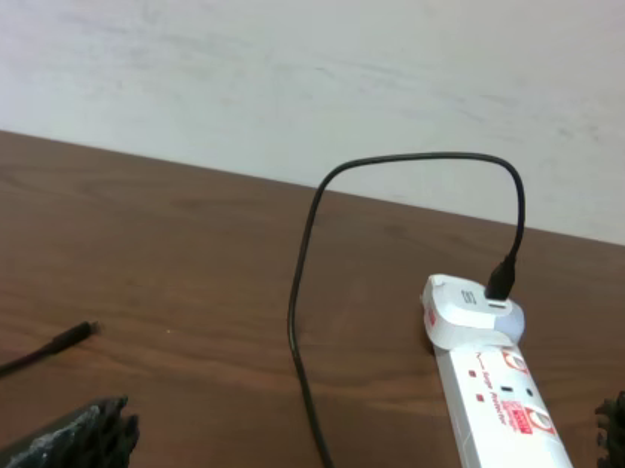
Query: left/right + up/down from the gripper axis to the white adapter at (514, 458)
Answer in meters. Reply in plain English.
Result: To center the white adapter at (514, 458) on the tool axis, the gripper moves 0.09 m right and 0.15 m down.
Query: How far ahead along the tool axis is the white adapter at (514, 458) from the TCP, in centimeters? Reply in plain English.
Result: Along the tool axis, the white adapter at (514, 458) sits beyond the tool tip by 14 cm.
